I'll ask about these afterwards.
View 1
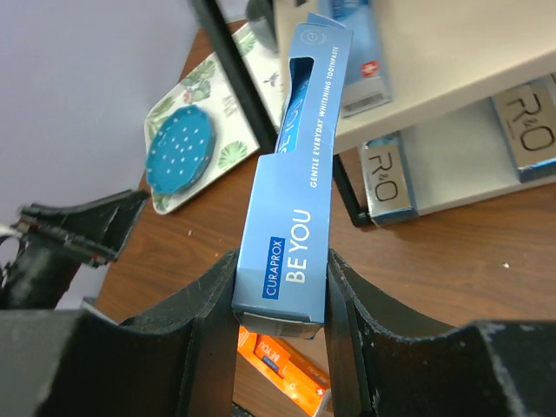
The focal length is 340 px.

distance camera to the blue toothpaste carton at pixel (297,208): 0.128 m
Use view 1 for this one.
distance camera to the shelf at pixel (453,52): 0.223 m
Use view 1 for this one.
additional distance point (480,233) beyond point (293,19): 0.071 m
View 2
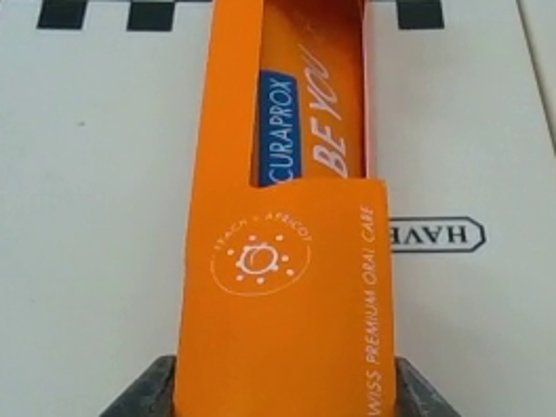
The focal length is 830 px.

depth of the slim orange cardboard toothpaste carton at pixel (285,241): 0.126 m
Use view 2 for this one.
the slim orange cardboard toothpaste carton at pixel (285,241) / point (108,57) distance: 0.113 m
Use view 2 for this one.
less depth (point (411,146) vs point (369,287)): Point (369,287)
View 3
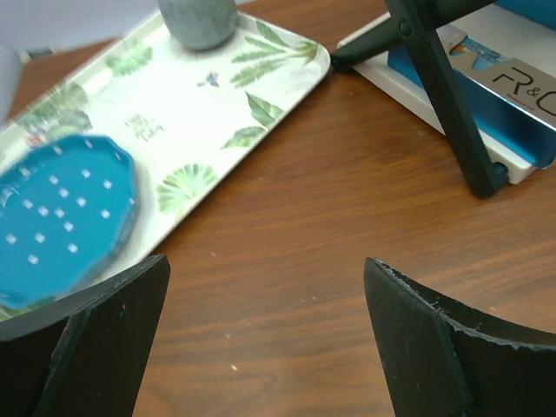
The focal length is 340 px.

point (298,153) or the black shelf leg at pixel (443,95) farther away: Point (298,153)
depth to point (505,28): 0.362 m
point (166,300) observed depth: 0.310 m
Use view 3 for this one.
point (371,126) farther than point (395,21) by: 0.101 m
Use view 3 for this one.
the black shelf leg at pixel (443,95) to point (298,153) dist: 0.150 m
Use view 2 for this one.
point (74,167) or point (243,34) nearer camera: Point (243,34)
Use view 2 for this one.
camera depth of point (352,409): 0.109 m
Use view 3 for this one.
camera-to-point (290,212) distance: 0.330 m
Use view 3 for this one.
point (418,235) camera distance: 0.298 m
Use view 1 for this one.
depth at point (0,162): 0.607 m
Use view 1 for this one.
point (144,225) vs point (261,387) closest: Point (261,387)
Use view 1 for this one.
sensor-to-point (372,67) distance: 0.212 m
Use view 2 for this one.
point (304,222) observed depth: 0.128 m
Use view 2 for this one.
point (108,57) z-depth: 0.220 m
